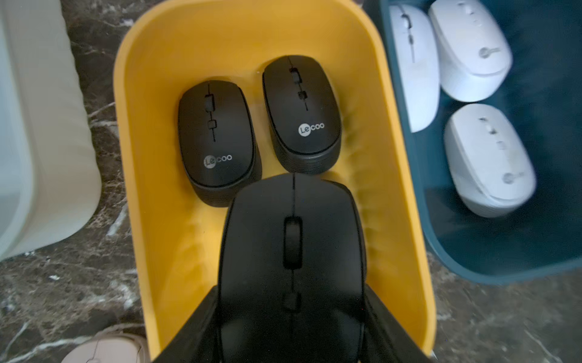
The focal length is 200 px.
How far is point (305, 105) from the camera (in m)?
0.159
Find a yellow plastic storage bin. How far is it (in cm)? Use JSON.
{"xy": [195, 40], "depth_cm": 13.9}
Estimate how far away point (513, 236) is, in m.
0.171
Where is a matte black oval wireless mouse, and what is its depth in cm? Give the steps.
Position in the image: (292, 273)
Edges: (219, 268), (365, 268)
Size in pixels = 365 − 219 = 146 px
Physical size ≈ 5.2 cm
Distance from the camera = focal length × physical size / size in pixels = 200 × 5.2 / 146 = 7.1 cm
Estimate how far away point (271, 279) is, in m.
0.071
